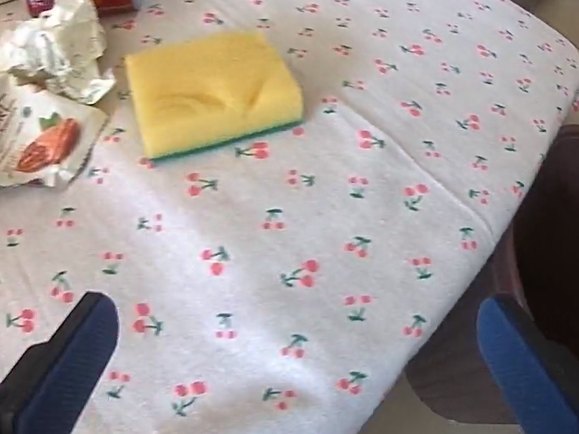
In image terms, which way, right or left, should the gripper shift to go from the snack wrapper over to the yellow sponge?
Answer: right
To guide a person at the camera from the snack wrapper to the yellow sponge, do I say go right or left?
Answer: right
